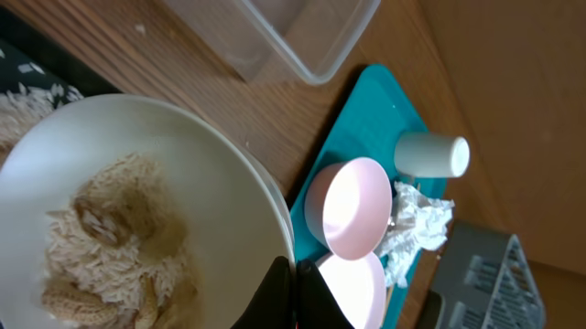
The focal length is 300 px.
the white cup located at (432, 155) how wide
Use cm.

6.1cm

